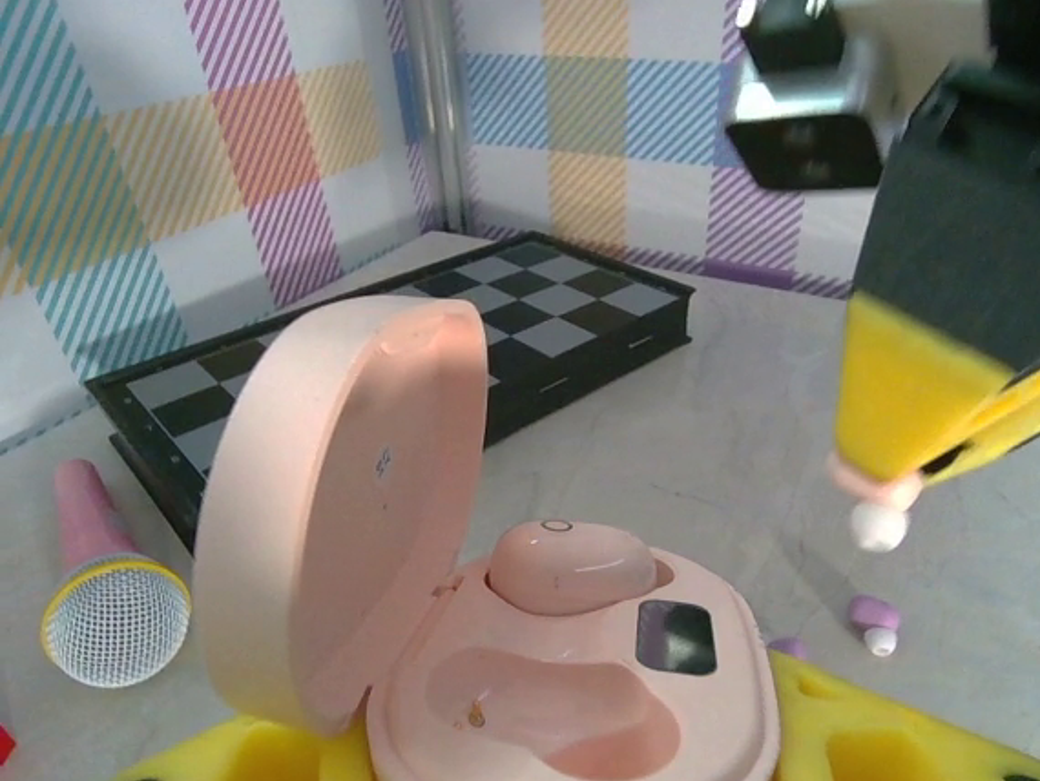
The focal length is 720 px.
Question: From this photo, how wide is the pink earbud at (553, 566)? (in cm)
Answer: Around 1.1 centimetres.

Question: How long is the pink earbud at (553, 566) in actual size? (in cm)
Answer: Around 2.0 centimetres.

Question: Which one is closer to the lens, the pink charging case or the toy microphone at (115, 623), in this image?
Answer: The pink charging case.

